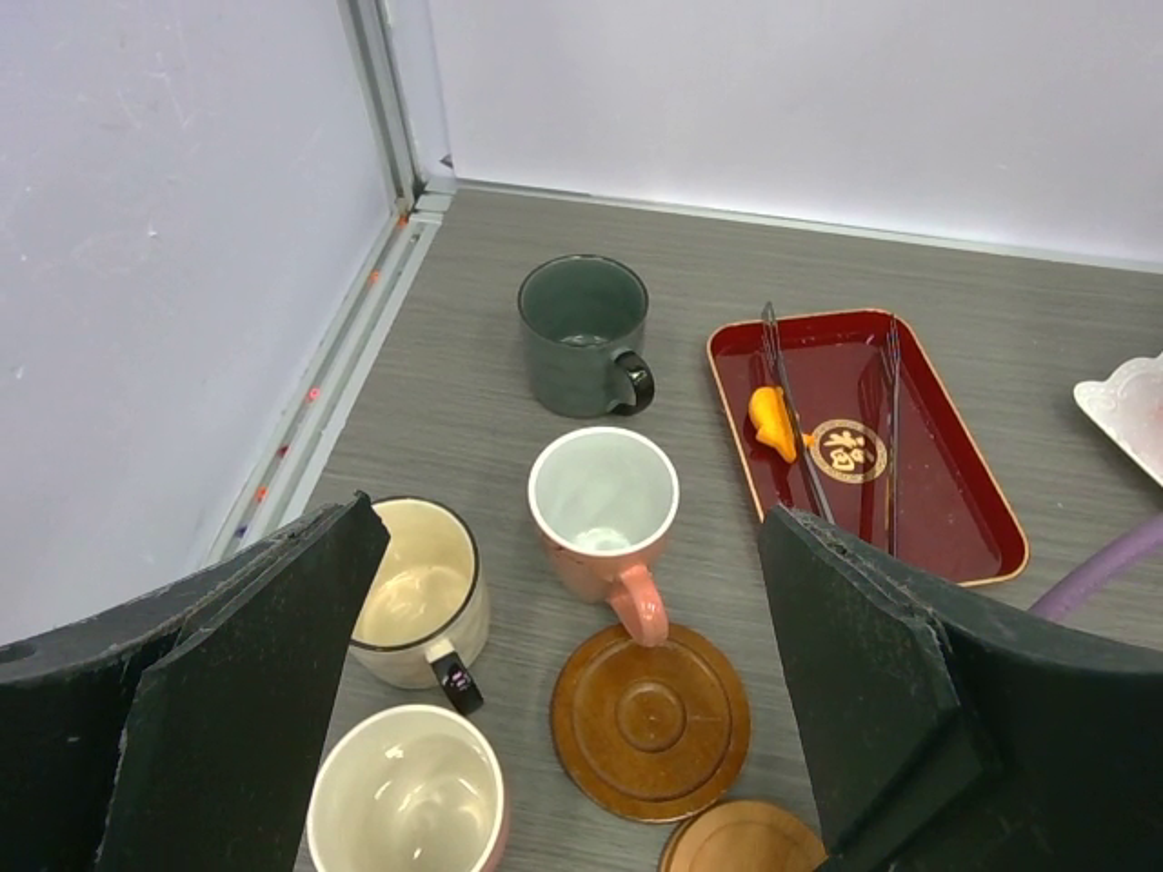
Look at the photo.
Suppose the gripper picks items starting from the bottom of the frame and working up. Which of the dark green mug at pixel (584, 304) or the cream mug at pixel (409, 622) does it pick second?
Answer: the dark green mug
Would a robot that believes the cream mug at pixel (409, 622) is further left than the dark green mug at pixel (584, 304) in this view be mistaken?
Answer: no
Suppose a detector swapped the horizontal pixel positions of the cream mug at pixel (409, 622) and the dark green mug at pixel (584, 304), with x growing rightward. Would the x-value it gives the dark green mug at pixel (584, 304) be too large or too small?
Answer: too small
